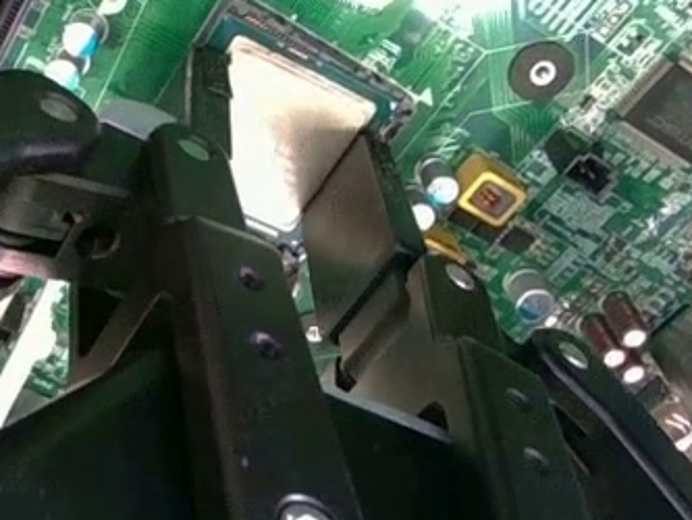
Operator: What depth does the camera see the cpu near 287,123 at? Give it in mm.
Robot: About 152 mm
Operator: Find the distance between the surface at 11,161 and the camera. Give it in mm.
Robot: About 92 mm
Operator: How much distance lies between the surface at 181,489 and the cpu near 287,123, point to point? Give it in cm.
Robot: About 9.4 cm
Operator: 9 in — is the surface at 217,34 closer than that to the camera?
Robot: Yes
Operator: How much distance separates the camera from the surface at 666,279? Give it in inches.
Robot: About 7.7 in
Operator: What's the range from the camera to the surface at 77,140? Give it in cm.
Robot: About 10.2 cm
